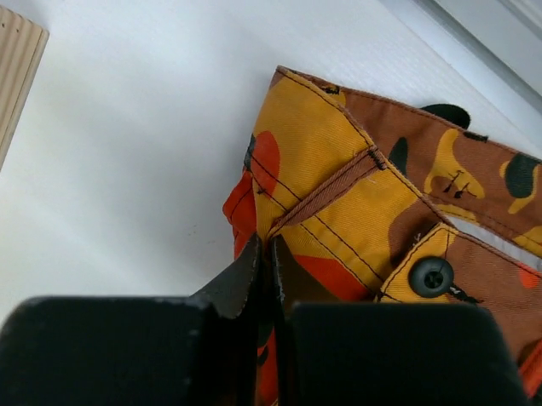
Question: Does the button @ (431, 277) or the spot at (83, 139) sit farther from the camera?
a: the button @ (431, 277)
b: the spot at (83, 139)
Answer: b

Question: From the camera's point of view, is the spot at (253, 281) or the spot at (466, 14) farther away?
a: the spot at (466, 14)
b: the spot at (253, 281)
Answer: a

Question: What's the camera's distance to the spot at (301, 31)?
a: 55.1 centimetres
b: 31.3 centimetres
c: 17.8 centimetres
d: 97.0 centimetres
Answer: c

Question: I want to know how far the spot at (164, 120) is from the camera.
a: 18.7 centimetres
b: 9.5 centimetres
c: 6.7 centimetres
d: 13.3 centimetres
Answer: a

